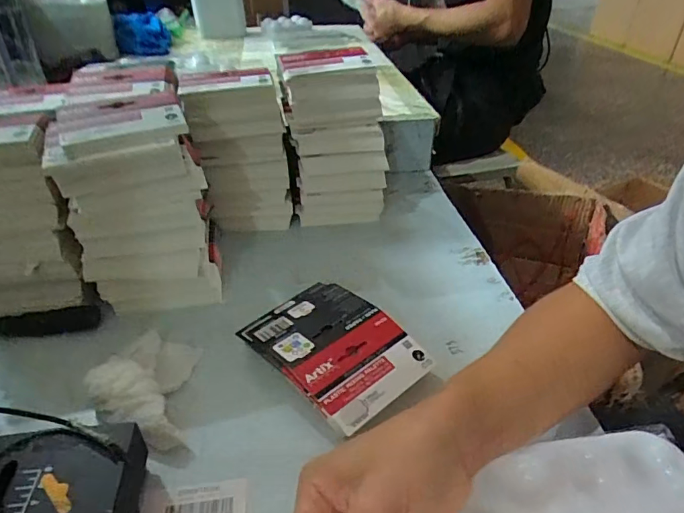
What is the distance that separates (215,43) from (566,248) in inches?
34.50

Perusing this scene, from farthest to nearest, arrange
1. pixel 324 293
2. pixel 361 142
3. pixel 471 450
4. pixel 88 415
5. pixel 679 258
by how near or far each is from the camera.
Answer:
pixel 361 142 → pixel 324 293 → pixel 88 415 → pixel 679 258 → pixel 471 450

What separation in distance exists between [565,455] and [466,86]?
3.076 feet

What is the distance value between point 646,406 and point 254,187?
0.463 meters

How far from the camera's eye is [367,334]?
39.3 centimetres

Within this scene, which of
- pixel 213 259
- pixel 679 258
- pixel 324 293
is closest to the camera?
pixel 679 258

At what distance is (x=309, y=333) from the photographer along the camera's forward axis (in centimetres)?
39.3

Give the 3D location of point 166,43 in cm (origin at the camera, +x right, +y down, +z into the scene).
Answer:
(-38.2, -46.5, 102.3)

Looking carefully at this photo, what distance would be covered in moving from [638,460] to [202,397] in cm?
30.5

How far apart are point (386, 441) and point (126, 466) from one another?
0.164 m

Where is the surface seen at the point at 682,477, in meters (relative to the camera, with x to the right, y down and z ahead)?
(0.196, 0.127, 0.270)

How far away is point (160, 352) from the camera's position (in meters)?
0.408

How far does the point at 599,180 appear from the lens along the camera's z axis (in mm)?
2171

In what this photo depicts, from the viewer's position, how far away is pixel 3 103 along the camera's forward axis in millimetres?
491

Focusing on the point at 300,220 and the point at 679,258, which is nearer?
the point at 679,258

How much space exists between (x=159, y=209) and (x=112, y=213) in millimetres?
38

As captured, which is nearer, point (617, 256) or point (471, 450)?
point (471, 450)

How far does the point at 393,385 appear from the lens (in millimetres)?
363

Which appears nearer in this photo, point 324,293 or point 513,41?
point 324,293

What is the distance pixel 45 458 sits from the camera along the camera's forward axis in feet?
0.939

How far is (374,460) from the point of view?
224mm

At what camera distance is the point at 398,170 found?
71.8 cm

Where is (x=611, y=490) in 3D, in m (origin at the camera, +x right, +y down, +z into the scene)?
(0.153, 0.133, 0.267)
